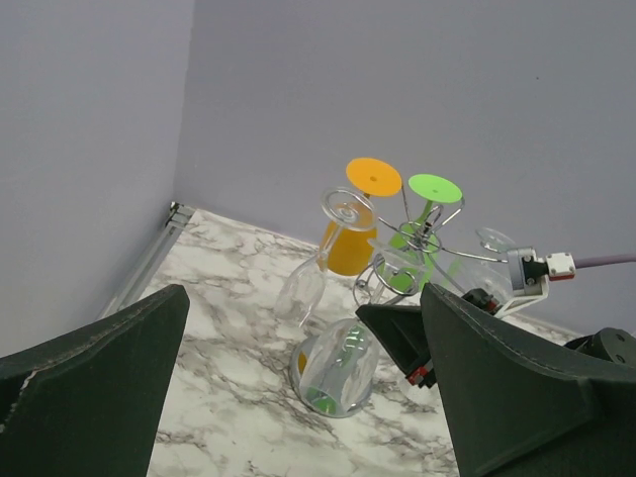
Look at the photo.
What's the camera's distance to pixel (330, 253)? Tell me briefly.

Maybe 57.5cm.

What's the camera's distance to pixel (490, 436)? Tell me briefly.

Maybe 9.0cm.

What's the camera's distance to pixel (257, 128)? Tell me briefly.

Maybe 76.9cm.

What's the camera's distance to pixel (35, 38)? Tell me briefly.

Maybe 33.6cm.

